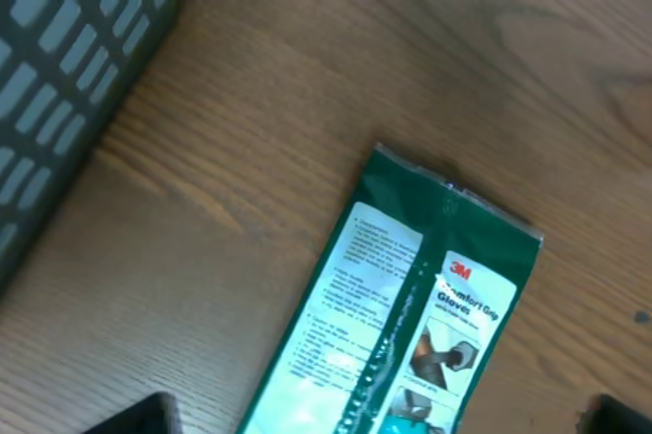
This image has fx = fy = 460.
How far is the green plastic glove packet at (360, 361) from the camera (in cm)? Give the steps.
True size ~ 13.1 cm
Edges: (288, 327), (463, 410)
Size in the image = sqrt((463 - 288)**2 + (410 - 327)**2) = 194 px
Distance from the camera = focal length * true size / size in the image = 460 * 13.1 / 194 = 31.1 cm
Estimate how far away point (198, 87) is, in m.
0.33
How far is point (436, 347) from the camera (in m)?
0.30
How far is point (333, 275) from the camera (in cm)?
29.5
